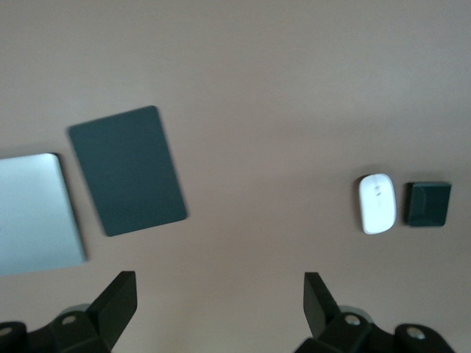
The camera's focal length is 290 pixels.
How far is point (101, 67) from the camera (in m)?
0.463
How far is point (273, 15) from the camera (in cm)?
45.5
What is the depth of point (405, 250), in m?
0.553
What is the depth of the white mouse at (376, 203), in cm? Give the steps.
True size ≈ 6.2 cm
Endpoints: (360, 205), (395, 201)
Apparent size = √((395 − 360)² + (205 − 201)²) = 35 px
Distance from the camera = focal length × true size / apparent size = 290 × 6.2 / 35 = 51.4 cm
